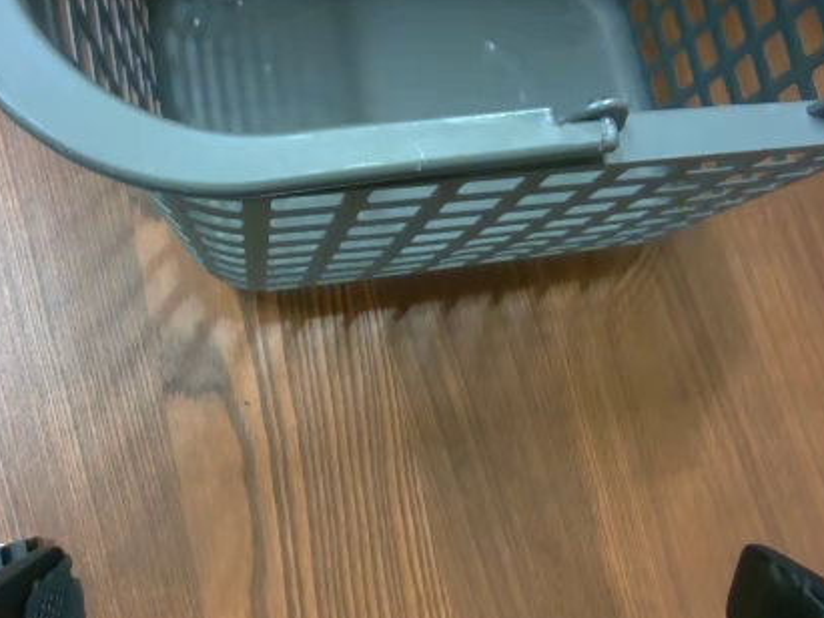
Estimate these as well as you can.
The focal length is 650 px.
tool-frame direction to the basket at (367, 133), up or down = up
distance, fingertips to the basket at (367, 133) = 121 mm
